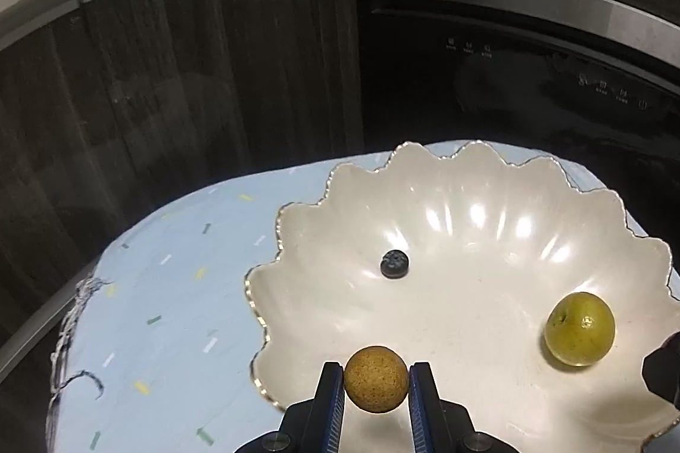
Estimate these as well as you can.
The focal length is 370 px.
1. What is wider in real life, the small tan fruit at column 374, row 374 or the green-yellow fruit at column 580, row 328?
The green-yellow fruit
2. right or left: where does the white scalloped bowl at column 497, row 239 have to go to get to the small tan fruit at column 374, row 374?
Left
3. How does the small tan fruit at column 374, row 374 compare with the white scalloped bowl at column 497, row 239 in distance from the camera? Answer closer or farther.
Closer
